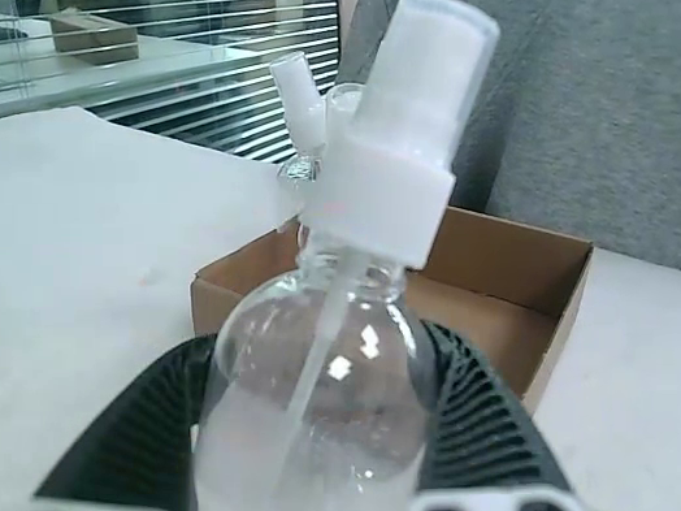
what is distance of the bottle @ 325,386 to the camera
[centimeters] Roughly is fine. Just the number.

10

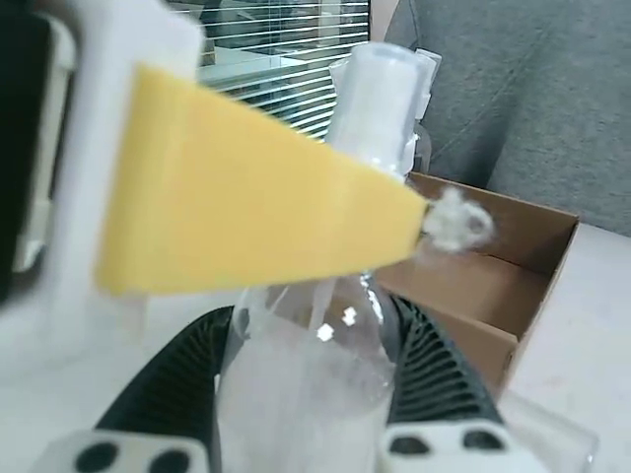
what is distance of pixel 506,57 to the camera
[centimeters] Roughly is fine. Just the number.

42

